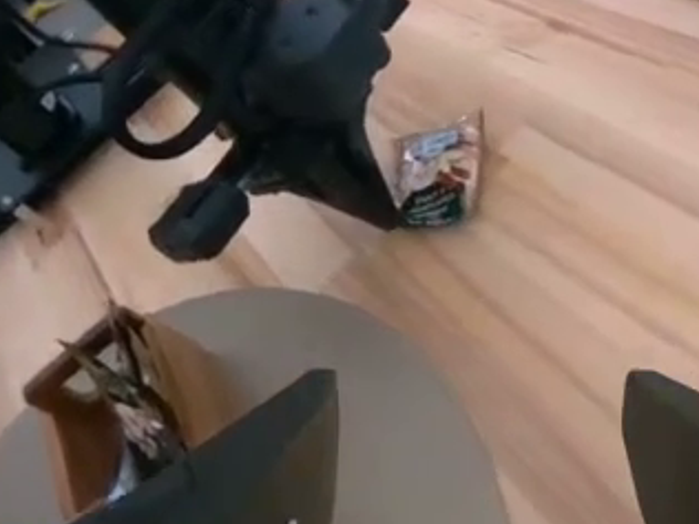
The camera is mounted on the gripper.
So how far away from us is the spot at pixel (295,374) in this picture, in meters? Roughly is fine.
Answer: 0.38 meters
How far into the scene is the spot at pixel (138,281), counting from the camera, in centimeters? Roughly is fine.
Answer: 50 centimeters
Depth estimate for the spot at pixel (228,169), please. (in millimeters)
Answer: 352 millimeters
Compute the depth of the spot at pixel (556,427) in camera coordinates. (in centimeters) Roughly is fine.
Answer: 30 centimeters
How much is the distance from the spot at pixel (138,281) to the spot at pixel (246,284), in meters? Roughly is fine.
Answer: 0.10 meters
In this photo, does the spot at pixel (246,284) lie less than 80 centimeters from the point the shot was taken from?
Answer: yes
